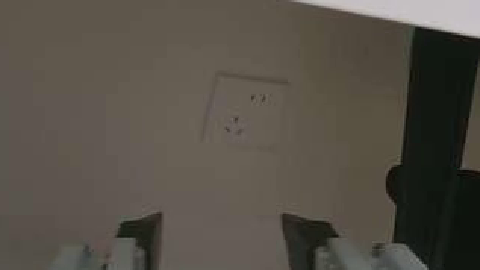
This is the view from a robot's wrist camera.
Question: Check whether the width of the wall socket at (244, 111) is under 6 inches.
Answer: Yes

